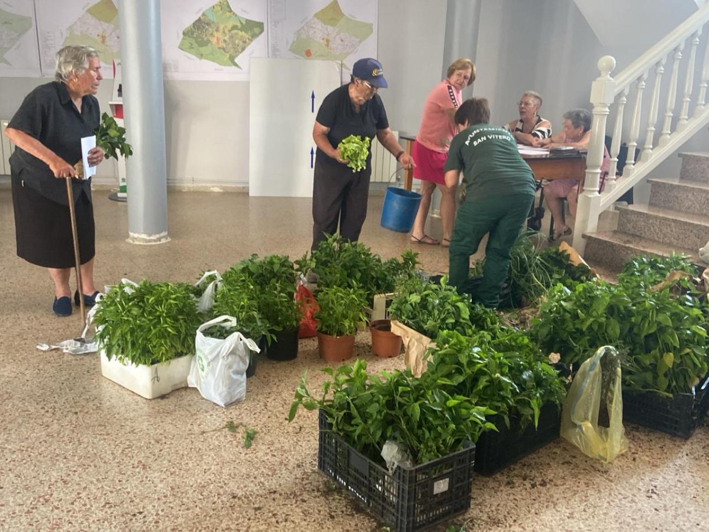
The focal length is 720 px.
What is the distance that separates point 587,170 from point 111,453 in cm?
419

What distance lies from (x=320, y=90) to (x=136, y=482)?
6.17 m

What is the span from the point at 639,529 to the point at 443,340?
0.96m

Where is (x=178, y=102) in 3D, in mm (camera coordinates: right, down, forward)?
(-2023, -1882, 8140)

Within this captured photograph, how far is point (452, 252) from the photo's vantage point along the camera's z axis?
4444 millimetres

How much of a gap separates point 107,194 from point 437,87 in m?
4.18

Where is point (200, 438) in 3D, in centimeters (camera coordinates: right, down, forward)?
(-65, 73, 301)

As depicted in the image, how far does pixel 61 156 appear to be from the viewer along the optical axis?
3919mm

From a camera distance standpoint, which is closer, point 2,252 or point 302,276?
point 302,276

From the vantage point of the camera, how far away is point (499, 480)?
285 cm

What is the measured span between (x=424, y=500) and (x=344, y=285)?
5.75 ft

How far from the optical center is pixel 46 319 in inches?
167

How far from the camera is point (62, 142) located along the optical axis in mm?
3877

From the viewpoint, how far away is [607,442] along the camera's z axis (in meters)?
3.00

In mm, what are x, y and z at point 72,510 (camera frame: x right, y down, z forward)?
(-994, 862, 2481)

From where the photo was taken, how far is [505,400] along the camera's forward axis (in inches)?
106

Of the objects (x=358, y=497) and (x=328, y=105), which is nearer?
(x=358, y=497)

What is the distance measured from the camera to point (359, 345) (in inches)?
163

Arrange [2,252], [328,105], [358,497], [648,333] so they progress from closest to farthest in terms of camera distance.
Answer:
[358,497], [648,333], [328,105], [2,252]

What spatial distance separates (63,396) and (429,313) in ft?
5.86

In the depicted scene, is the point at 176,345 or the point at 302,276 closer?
the point at 176,345

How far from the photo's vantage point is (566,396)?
312cm

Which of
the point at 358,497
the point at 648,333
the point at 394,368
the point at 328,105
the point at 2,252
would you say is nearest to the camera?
the point at 358,497
